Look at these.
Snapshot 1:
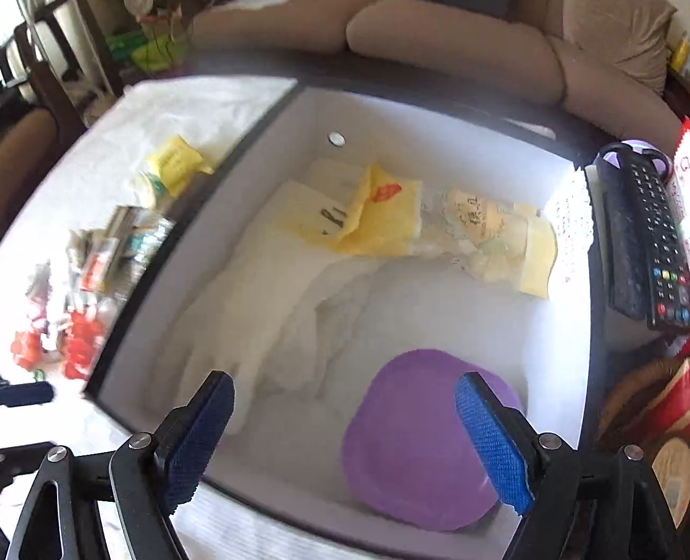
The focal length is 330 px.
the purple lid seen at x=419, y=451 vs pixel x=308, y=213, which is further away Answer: pixel x=308, y=213
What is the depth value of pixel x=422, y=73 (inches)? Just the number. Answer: 29.9
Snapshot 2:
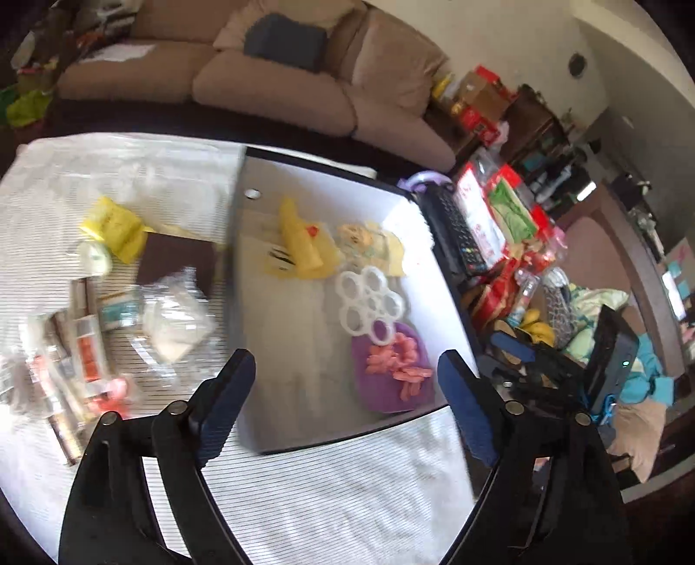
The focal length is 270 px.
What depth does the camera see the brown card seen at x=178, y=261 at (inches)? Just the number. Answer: 10.4
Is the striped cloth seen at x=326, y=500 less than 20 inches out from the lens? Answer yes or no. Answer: Yes.
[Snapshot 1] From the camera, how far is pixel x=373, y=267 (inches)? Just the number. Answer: 8.2
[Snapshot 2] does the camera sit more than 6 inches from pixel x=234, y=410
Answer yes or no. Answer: No.
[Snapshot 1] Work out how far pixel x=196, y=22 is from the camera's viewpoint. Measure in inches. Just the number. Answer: 31.9
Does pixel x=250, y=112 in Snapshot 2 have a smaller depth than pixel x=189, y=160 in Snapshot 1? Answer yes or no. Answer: No.
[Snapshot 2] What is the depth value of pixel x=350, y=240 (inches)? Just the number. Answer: 15.9
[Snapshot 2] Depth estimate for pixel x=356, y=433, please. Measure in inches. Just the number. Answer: 7.1
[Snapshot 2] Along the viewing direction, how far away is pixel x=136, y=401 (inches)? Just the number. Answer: 7.5
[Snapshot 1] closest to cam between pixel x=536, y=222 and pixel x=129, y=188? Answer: pixel x=536, y=222
